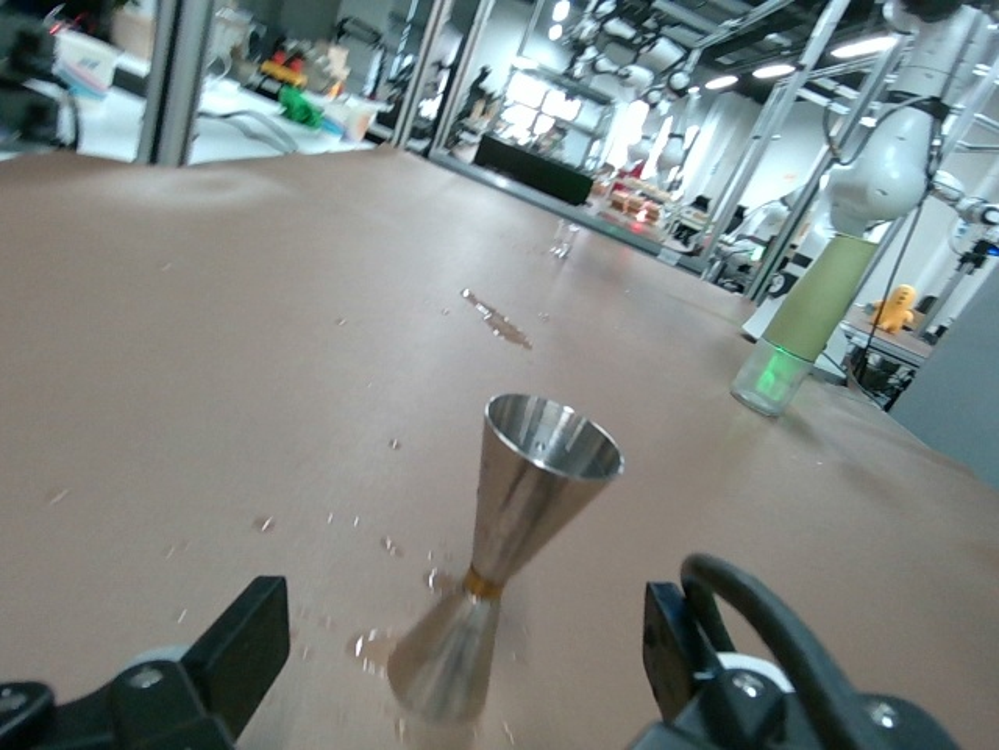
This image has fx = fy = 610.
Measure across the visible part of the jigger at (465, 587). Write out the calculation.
Actual size ≈ 12.6 cm
Opposite edges: (399, 700), (571, 410)
Size in the image = √((571 - 399)² + (700 - 410)²) = 337 px
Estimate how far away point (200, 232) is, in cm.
57.0
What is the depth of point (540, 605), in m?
0.295
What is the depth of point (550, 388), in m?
0.560
